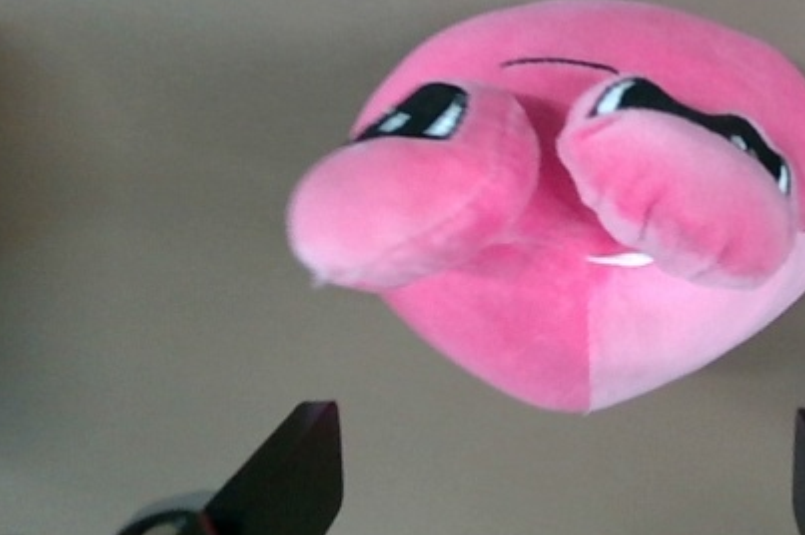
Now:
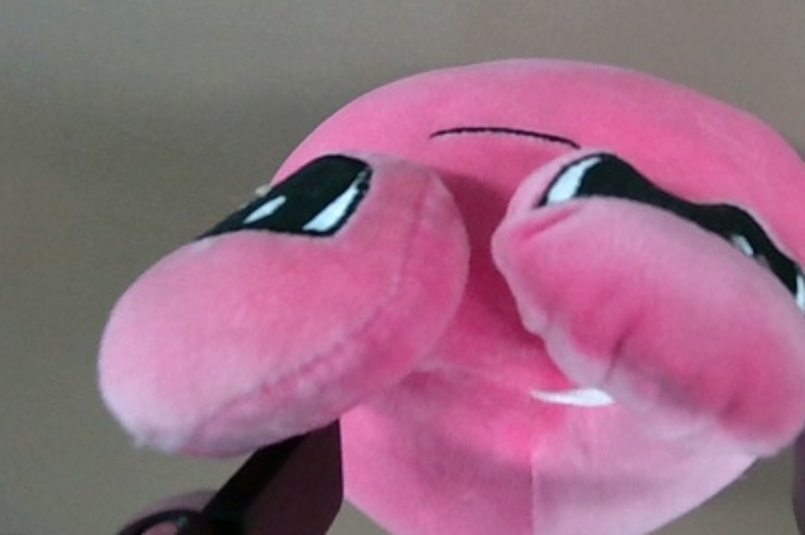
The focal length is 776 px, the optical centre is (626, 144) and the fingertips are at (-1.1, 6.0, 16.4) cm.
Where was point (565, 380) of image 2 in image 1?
[611, 244]
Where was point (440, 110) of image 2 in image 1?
[506, 45]
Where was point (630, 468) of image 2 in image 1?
[663, 315]
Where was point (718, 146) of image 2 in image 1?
[731, 70]
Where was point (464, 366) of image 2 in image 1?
[535, 239]
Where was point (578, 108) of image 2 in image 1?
[616, 41]
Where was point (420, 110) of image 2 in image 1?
[490, 45]
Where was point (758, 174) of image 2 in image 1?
[764, 92]
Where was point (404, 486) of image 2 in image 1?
[490, 333]
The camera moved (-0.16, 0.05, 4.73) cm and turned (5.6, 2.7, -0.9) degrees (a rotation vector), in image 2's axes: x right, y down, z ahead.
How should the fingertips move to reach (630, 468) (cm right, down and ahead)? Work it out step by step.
Same point in image 1: (663, 315)
Lens distortion: small
With the camera's turn undone = (663, 315) rotated by (-5.6, -2.7, 0.9) degrees = (624, 397)
Shift in y = 397 − 468 = -71 px
Pixels from centre = 397 − 144 = 253 px
Depth = (focal length × move down − pixels from centre × move ahead) / shift = (776 × 0.05 − 253 × 4.73) / (-71) = (38.8 − 1196.69) / (-71) = -1157.89 / (-71) = 16.3 cm
Right of the camera = (x − centre x) × depth / focal length = (630 − 626) × 16.3 / 776 = 0.1 cm
Down from the camera = (y − centre y) × depth / focal length = (468 − 144) × 16.3 / 776 = 6.8 cm
From the fingertips = (right, down, depth) − fingertips = (0.1, 6.8, 16.3) − (-1.1, 6.0, 16.4) = (1.2, 0.8, -0.1) cm
Is that point where the fingertips would close? yes
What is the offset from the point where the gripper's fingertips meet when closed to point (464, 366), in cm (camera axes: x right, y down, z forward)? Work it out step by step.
Same point in image 1: (535, 239)
Lens distortion: small
With the camera's turn undone = (535, 239) rotated by (-5.6, -2.7, 0.9) degrees = (494, 316)
Shift in y = 316 − 366 = -50 px
Pixels from centre = 316 − 144 = 172 px
Depth = (focal length × move down − pixels from centre × move ahead) / shift = (776 × 0.05 − 172 × 4.73) / (-50) = (38.8 − 813.56) / (-50) = -774.76 / (-50) = 15.5 cm
Right of the camera = (x − centre x) × depth / focal length = (464 − 626) × 15.5 / 776 = -3.2 cm
Down from the camera = (y − centre y) × depth / focal length = (366 − 144) × 15.5 / 776 = 4.4 cm
From the fingertips = (right, down, depth) − fingertips = (-3.2, 4.4, 15.5) − (-1.1, 6.0, 16.4) = (-2.1, -1.6, -0.9) cm
Is that point where the fingertips would close? maybe
